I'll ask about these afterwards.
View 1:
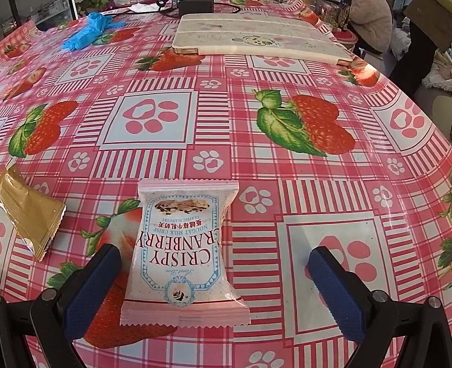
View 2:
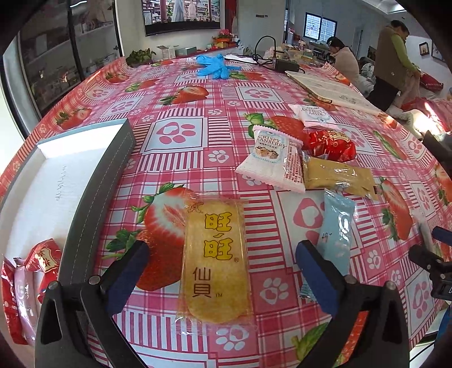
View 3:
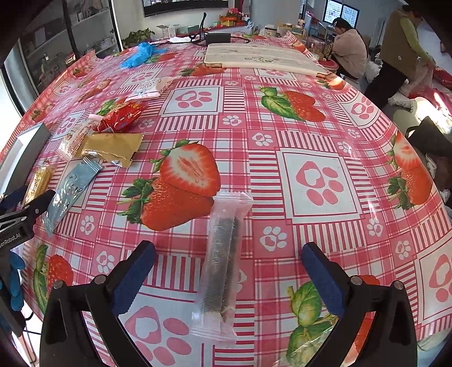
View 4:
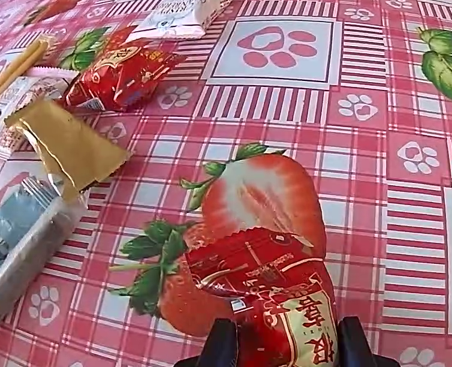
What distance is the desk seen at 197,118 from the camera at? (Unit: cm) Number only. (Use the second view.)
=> 20.7
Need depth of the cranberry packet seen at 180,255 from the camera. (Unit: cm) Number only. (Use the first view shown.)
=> 9.3
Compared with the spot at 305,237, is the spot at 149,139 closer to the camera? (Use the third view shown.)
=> no
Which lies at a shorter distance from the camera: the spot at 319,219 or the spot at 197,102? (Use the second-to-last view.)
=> spot at 319,219
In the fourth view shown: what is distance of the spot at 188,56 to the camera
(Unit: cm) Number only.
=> 21.9
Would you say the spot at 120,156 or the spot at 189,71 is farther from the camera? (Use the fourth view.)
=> spot at 189,71
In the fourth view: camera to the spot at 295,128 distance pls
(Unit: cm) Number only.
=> 17.0
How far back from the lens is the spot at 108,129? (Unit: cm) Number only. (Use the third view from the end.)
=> 15.8
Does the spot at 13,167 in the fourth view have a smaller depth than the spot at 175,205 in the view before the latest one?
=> no
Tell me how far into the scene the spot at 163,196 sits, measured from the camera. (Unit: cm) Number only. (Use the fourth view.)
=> 16.3
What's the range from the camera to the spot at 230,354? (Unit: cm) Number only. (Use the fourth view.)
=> 9.5
